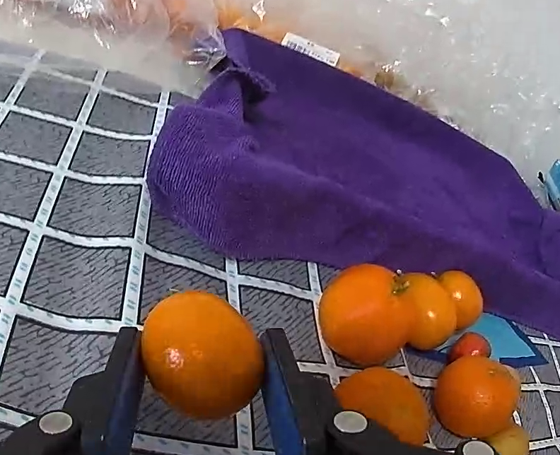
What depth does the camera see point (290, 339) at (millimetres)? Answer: Around 172 millimetres.
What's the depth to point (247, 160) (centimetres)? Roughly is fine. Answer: Around 17 centimetres.
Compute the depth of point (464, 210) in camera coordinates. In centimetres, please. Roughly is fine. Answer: Around 35 centimetres.
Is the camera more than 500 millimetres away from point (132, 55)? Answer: No.
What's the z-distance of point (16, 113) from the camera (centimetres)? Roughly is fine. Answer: Around 19 centimetres.
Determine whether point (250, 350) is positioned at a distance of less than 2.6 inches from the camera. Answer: No.
